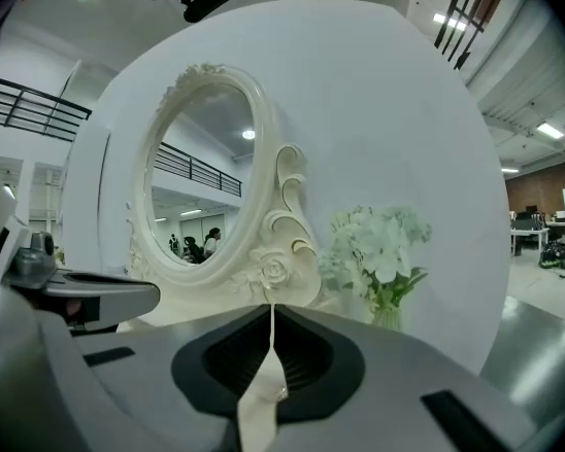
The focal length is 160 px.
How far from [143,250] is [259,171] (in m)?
0.433

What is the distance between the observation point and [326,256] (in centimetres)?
19.4

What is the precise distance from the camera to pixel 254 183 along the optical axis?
28.6 cm

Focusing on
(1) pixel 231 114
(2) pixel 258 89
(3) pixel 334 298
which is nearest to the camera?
(3) pixel 334 298

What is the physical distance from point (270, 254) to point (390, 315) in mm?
217

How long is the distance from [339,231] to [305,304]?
15.3 centimetres

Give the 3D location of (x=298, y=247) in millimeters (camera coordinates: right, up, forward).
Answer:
(28, -38, 272)

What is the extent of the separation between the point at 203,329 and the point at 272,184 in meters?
0.254

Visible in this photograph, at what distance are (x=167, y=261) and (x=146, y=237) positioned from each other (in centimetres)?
12.1

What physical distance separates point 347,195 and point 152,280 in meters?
0.590

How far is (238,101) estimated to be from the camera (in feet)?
1.144

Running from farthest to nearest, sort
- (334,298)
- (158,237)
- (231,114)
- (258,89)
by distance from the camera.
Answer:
(158,237) → (231,114) → (258,89) → (334,298)

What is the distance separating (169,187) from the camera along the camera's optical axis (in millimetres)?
431

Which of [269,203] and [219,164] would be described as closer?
[269,203]

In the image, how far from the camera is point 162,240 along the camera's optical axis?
0.418 m

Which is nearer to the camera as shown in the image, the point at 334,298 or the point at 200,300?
the point at 334,298

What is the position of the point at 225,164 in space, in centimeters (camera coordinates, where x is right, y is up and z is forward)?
(-14.5, 15.9, 36.5)

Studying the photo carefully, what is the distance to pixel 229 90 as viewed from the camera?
0.351 meters

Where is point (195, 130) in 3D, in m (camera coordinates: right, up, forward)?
(-0.273, 0.306, 0.403)

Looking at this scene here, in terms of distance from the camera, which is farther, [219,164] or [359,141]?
[219,164]

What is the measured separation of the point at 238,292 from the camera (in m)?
0.306

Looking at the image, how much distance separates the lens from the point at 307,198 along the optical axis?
11.58 inches

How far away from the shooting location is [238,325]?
2.86 inches
